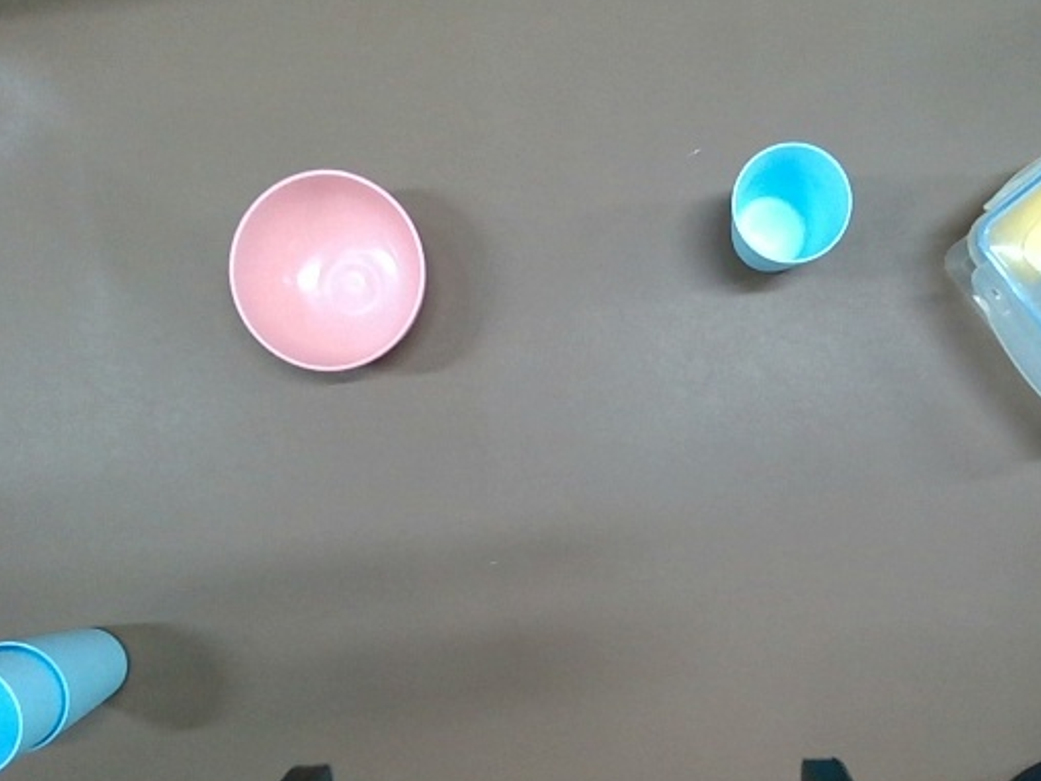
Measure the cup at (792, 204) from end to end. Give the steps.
Real span ≈ 8.9 cm
Edges: (792, 142), (792, 265)
Apparent span = 265 - 142 = 123 px
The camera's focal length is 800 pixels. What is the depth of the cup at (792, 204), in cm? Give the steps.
Depth = focal length × real span / apparent span = 800 × 8.9 / 123 = 57.9 cm
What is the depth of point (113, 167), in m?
0.58
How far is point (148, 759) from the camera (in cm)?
61.7
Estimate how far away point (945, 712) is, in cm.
60.9
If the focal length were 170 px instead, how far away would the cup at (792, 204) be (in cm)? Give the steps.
Depth = focal length × real span / apparent span = 170 × 8.9 / 123 = 12.3 cm
